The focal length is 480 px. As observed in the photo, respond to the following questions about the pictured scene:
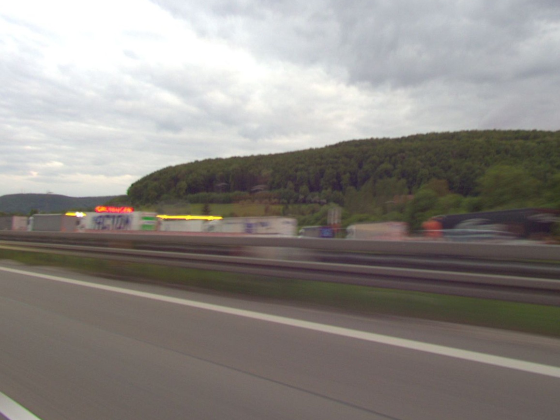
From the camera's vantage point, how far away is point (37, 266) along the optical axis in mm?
17128

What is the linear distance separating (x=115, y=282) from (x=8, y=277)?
3.93 m

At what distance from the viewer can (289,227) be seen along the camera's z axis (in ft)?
217

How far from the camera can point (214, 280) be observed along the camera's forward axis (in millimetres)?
11448

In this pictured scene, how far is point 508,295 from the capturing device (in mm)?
5960

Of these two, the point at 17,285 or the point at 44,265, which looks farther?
the point at 44,265

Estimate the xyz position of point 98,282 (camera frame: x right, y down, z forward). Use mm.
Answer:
(-4486, 1747, 12296)

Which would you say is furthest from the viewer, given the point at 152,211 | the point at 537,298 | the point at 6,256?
the point at 152,211

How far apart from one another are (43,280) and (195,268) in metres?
4.84

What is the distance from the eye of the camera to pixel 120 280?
40.8ft

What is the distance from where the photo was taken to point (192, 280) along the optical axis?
11.8m

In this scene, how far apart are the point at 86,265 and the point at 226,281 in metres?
6.70

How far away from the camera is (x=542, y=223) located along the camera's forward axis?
36.9 metres

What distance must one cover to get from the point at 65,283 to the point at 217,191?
137 feet

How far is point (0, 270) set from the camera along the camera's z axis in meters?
15.9

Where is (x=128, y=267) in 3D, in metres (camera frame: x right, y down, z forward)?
(-4.64, 1.72, 15.23)

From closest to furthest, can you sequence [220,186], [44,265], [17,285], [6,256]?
[17,285], [44,265], [6,256], [220,186]

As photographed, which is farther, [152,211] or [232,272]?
[152,211]

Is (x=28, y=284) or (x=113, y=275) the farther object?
(x=113, y=275)

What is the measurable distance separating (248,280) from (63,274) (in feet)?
20.0

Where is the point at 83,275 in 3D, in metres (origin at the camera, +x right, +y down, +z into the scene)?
(-5.69, 1.84, 14.42)

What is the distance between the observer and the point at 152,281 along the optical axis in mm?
12602

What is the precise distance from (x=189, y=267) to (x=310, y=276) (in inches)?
142
